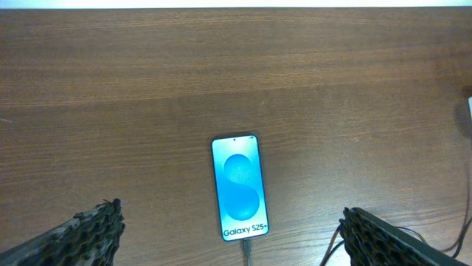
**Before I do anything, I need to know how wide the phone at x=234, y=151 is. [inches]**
2.9 inches

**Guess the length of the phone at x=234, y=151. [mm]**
157 millimetres

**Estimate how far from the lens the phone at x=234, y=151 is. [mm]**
378 millimetres

